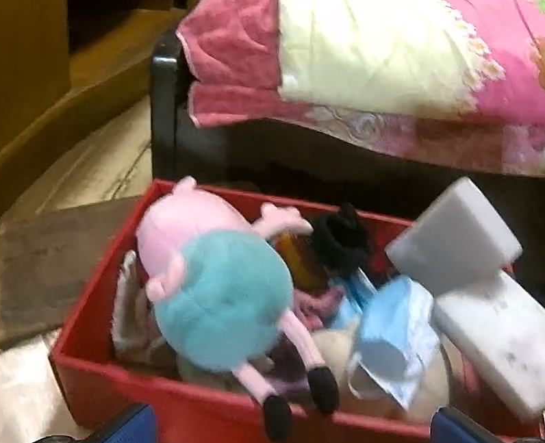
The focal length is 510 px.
Prompt: which one is more distant the spot at (477, 150) or the spot at (31, 27)
1. the spot at (31, 27)
2. the spot at (477, 150)
Response: 1. the spot at (31, 27)

Prompt: Which object has the greater depth, the spot at (337, 290) or the spot at (337, 73)?
1. the spot at (337, 73)
2. the spot at (337, 290)
Response: 1. the spot at (337, 73)

Prompt: Give me the direct distance from the spot at (208, 247) to the spot at (333, 194).
1. 29.8 cm
2. 64.0 cm
3. 13.9 cm
4. 6.5 cm
Response: 1. 29.8 cm

